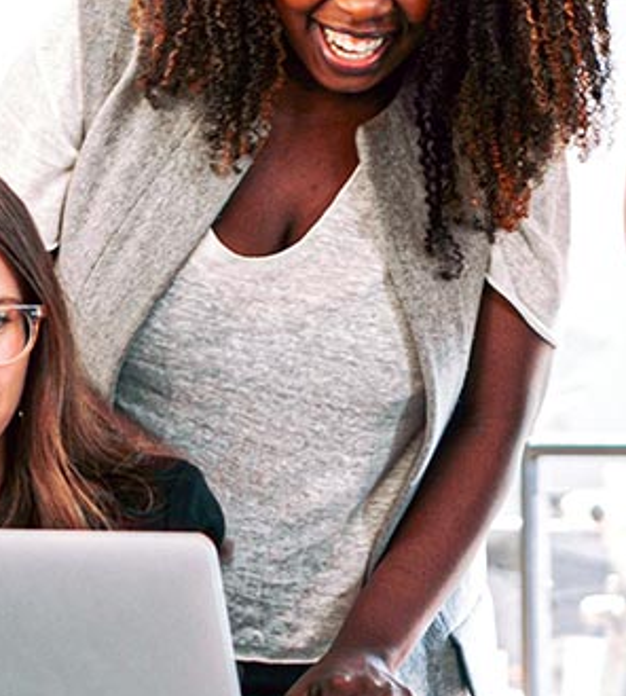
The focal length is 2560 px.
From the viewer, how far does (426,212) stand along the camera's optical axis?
2354mm

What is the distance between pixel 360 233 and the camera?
233 centimetres

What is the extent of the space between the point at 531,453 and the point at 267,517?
2.30m

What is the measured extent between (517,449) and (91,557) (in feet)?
3.15

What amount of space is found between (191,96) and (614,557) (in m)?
2.44

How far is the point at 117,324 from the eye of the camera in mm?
2319

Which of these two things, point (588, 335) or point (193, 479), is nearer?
point (193, 479)

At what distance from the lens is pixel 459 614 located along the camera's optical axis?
2391 millimetres

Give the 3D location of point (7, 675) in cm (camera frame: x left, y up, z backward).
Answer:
(18, -19, -154)

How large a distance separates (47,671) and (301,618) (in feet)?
2.61

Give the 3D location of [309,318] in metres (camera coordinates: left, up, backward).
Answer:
(0.00, 0.03, -2.31)

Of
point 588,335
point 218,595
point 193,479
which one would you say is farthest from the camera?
point 588,335

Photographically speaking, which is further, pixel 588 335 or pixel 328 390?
pixel 588 335

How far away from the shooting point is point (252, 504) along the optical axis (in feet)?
7.65

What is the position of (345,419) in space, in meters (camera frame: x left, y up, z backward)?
(-0.03, -0.06, -2.32)

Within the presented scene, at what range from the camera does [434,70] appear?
230 cm

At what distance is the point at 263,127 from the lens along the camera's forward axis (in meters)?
2.35

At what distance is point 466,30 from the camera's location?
229 centimetres

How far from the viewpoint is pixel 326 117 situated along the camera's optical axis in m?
2.37

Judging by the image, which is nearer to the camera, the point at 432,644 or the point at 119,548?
the point at 119,548

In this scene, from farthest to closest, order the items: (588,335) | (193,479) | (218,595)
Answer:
(588,335), (193,479), (218,595)

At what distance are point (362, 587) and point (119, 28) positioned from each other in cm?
57

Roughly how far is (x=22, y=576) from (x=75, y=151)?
92cm
